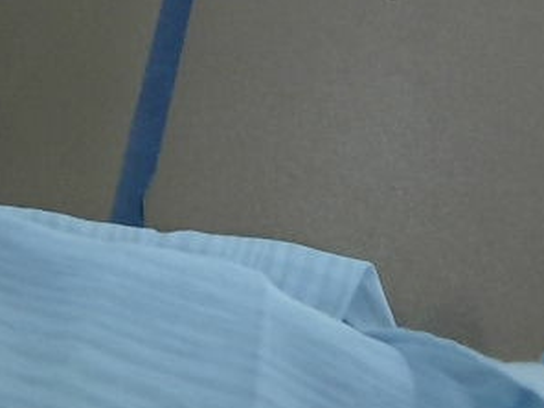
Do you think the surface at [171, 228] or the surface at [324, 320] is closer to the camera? surface at [324, 320]
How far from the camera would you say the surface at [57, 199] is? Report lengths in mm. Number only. 236
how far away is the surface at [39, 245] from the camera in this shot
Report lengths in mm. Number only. 202
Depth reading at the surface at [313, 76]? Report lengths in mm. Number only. 280
